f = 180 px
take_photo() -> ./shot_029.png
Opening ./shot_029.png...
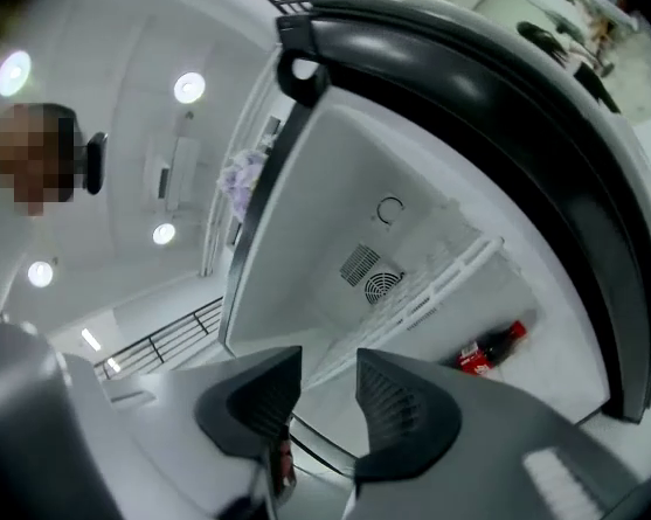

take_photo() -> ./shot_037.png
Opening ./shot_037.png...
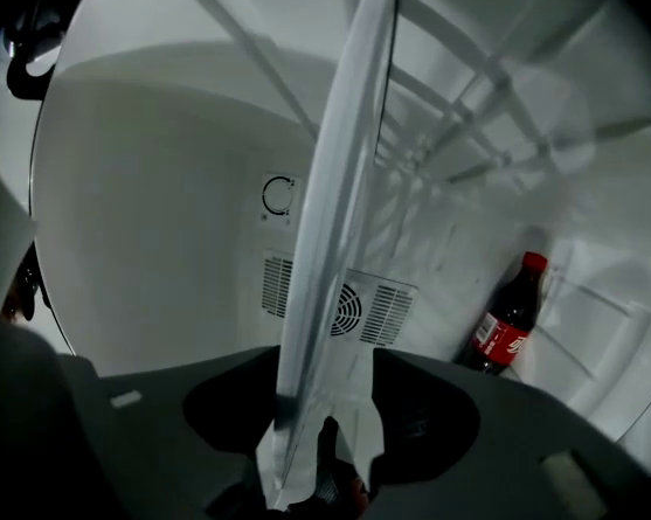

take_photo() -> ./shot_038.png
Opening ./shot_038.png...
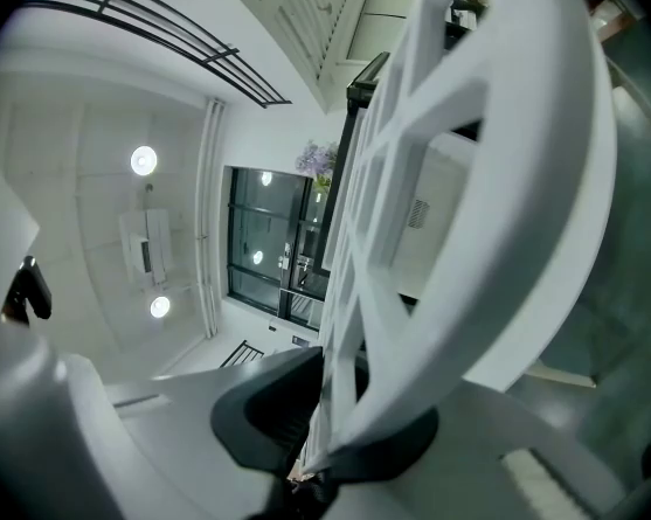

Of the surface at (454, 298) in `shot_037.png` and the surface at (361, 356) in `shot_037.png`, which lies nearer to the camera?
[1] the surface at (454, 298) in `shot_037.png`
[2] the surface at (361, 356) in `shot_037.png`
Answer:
[1] the surface at (454, 298) in `shot_037.png`
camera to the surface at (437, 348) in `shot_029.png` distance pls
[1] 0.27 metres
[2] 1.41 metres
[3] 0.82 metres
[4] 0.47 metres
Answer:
[1] 0.27 metres
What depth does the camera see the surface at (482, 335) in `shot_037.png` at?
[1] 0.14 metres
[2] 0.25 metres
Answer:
[1] 0.14 metres
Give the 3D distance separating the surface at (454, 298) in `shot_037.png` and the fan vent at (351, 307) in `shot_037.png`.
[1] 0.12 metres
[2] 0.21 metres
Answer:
[1] 0.12 metres
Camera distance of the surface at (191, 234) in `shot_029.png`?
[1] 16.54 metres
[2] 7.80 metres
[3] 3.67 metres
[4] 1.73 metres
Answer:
[3] 3.67 metres
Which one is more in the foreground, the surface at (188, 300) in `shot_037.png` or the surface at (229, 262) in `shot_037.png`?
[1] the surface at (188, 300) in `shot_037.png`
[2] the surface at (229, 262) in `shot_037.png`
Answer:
[1] the surface at (188, 300) in `shot_037.png`
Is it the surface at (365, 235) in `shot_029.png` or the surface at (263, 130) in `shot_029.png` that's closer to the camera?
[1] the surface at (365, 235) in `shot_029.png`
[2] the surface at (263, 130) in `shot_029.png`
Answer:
[1] the surface at (365, 235) in `shot_029.png`
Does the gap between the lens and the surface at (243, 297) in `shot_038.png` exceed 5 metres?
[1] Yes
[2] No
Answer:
[2] No
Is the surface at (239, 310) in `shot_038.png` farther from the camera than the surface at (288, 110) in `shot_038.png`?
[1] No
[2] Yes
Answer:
[2] Yes
